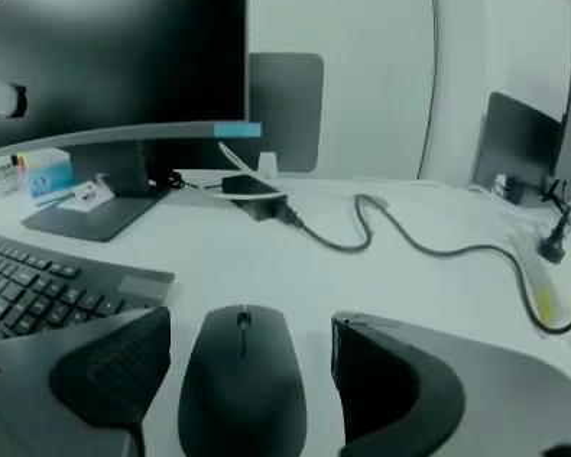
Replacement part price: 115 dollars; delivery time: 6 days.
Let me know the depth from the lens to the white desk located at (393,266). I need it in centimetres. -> 22.6 centimetres
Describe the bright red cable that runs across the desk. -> The cable running across the desk is dark, not bright red.
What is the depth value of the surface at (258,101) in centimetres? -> 37.9 centimetres
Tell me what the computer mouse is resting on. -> The computer mouse is resting on the white desk.
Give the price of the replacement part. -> 115 dollars
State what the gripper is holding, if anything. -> The gripper isn't holding anything; its jaws are open on either side of a dark computer mouse.
